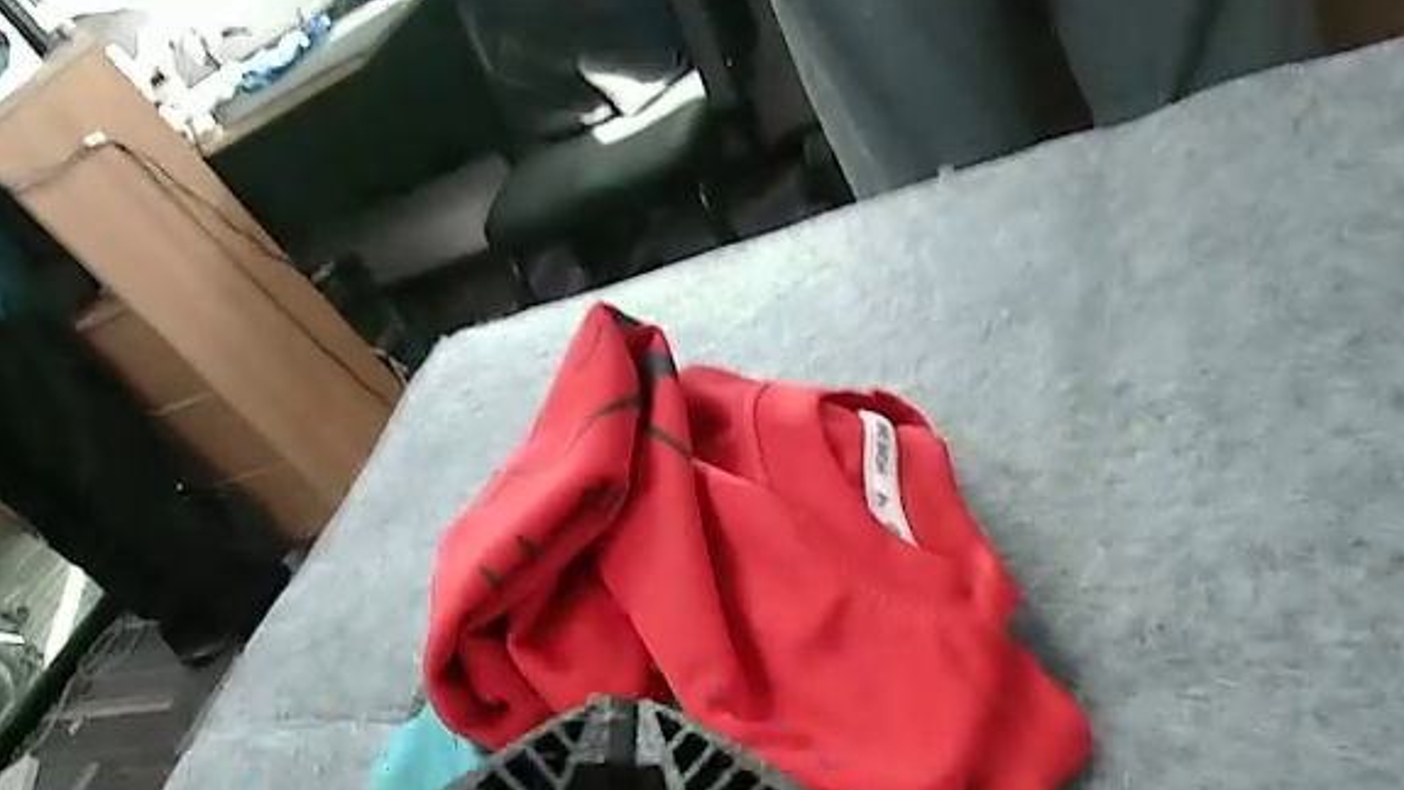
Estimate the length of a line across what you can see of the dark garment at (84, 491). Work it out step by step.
Actual size ~ 27.6 cm
Opposite edges: (45, 536), (149, 419)
Size in pixels = sqrt((149 - 45)**2 + (536 - 419)**2) = 157 px
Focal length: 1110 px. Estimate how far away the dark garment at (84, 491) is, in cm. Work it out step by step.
Distance from the camera = focal length * actual size / size in pixels = 1110 * 27.6 / 157 = 195.1 cm
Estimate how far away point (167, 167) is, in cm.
186.7
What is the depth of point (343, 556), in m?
0.602
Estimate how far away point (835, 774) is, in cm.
27.7
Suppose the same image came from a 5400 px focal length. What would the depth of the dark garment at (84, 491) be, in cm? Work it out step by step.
Distance from the camera = focal length * actual size / size in pixels = 5400 * 27.6 / 157 = 949.3 cm
